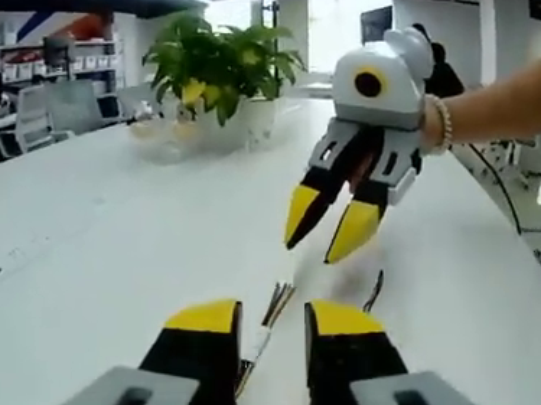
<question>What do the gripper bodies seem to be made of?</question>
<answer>They seem to be made mostly of plastic.</answer>
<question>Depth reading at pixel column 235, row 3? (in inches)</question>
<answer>Approx. 194.5in.</answer>
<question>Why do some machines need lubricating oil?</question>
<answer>Oil reduces friction and wear between moving parts.</answer>
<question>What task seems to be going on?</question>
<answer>Someone seems to be using hand-held grippers to handle thin, wire-like items.</answer>
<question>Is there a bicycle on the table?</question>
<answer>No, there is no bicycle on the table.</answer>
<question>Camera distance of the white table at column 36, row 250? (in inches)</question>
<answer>Approx. 11.6in.</answer>
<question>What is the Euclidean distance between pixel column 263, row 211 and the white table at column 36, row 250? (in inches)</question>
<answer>Approx. 12.1in.</answer>
